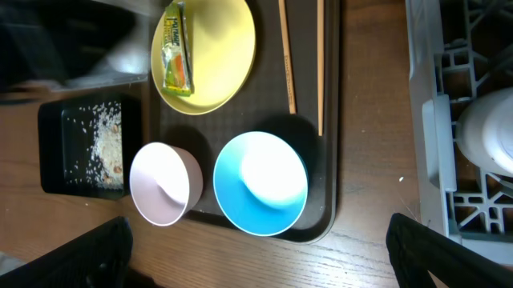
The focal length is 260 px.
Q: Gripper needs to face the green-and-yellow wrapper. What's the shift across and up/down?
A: left 11.6 centimetres, up 3.8 centimetres
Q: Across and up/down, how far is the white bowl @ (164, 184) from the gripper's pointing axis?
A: left 14.3 centimetres, down 15.9 centimetres
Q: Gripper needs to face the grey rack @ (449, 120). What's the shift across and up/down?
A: right 13.0 centimetres, up 1.3 centimetres
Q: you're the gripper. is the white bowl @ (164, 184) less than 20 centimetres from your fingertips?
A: no
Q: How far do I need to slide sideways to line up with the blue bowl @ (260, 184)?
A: right 0.7 centimetres
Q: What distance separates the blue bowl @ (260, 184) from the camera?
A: 34.1 centimetres
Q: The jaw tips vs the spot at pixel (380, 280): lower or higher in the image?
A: higher
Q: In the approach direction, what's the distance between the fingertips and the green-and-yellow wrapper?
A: 33.6 centimetres
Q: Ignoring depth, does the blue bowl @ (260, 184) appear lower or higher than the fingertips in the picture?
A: higher
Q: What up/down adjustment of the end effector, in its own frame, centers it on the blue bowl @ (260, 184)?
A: down 12.0 centimetres
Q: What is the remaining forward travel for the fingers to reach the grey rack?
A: 9.2 centimetres
